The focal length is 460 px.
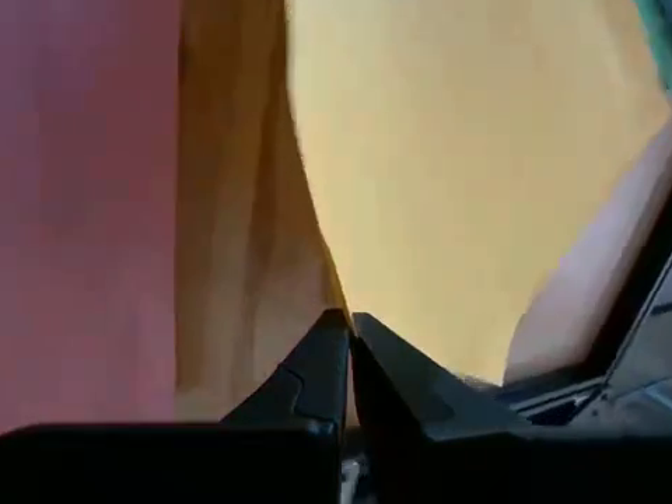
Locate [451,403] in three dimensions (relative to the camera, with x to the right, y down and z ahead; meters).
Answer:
(0.016, 0.021, 0.065)

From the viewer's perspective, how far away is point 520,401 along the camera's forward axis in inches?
15.37

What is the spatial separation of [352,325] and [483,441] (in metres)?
0.051

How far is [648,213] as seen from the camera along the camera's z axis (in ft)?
1.247

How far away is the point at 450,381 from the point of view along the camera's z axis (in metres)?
0.072

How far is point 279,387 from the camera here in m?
0.067

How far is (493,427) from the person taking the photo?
5.9 centimetres

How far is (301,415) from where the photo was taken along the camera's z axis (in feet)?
0.195

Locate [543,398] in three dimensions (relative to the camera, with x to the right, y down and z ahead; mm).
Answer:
(182, 129, 408)

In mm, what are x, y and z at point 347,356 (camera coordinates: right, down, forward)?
(2, 19, 82)

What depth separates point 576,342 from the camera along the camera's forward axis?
1.388ft

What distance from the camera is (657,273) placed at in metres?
0.417

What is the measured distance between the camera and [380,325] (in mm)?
96

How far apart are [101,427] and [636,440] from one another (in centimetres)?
4.1
